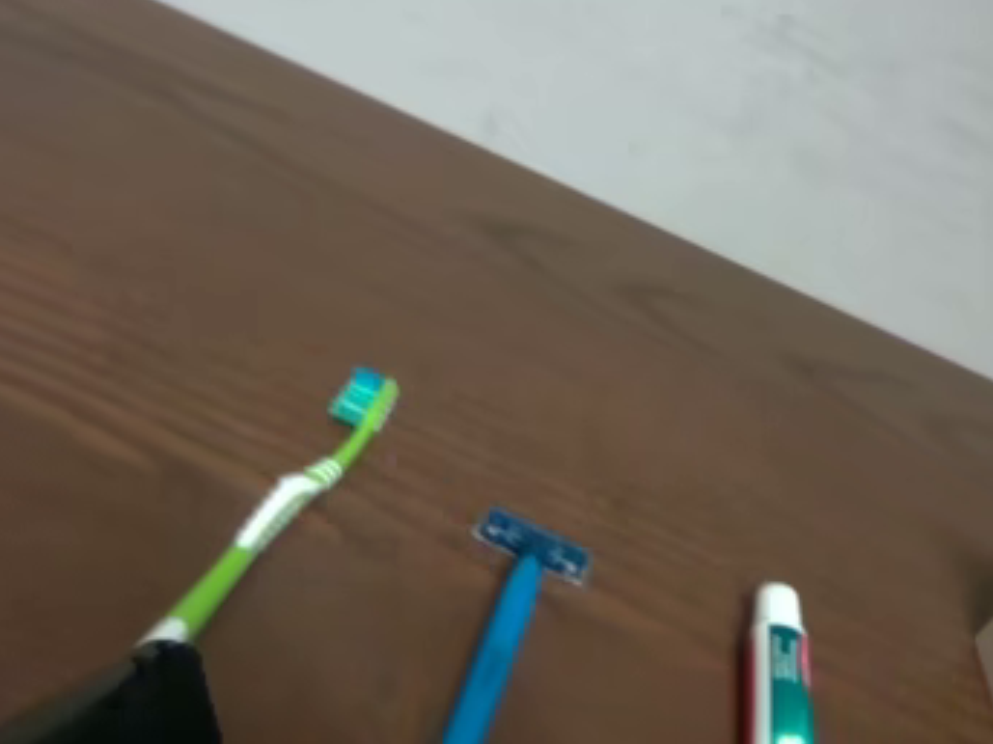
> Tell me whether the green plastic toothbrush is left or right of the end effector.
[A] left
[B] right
[A] left
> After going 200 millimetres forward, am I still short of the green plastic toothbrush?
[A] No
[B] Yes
[B] Yes
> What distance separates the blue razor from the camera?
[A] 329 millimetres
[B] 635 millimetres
[A] 329 millimetres
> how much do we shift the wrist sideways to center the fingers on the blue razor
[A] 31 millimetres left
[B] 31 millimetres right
[A] 31 millimetres left
